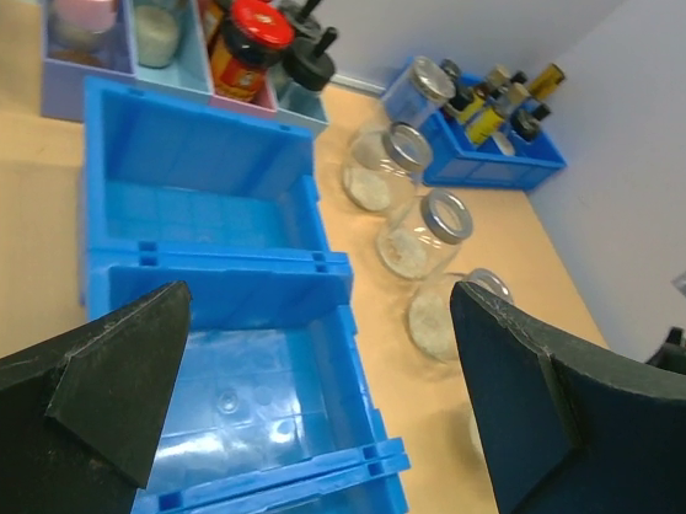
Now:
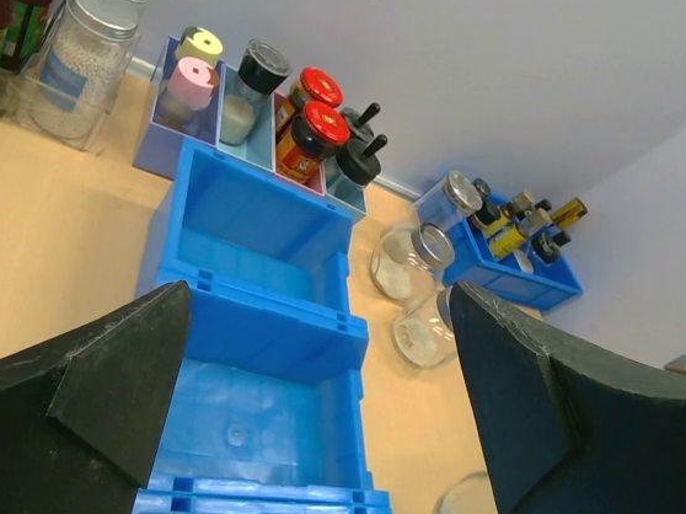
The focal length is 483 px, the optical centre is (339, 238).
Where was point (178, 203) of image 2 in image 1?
[95, 163]
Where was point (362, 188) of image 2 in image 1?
[318, 95]
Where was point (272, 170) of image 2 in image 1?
[210, 92]
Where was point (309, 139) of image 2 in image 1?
[245, 47]
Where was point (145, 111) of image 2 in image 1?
[37, 44]
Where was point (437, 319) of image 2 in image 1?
[423, 228]
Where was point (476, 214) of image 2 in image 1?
[449, 102]
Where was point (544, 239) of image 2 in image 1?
[522, 116]
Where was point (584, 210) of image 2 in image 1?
[562, 76]
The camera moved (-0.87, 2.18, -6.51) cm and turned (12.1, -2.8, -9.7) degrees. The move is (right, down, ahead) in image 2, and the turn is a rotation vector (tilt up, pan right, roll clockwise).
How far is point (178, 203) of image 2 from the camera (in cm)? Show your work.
Same point in image 1: (95, 163)
Lens distortion: small
Corrected for the turn = (95, 163) rotated by (-12.1, 2.8, 9.7) degrees = (135, 229)
Shift in x = 135 - 178 = -43 px
Pixels from centre = 135 - 339 = -204 px
Depth = (focal length * move right - pixels from centre * move ahead) / shift = (483 * (-0.87) - (-204) * (-6.51)) / (-43) = (-420.21 - 1328.04) / (-43) = -1748.25 / (-43) = 40.7 cm
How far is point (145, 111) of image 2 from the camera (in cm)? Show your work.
Same point in image 1: (37, 44)
Lens distortion: small
Corrected for the turn = (37, 44) rotated by (-12.1, 2.8, 9.7) degrees = (112, 117)
Shift in x = 112 - 145 = -33 px
Pixels from centre = 112 - 339 = -227 px
Depth = (focal length * move right - pixels from centre * move ahead) / shift = (483 * (-0.87) - (-227) * (-6.51)) / (-33) = (-420.21 - 1477.77) / (-33) = -1897.98 / (-33) = 57.5 cm
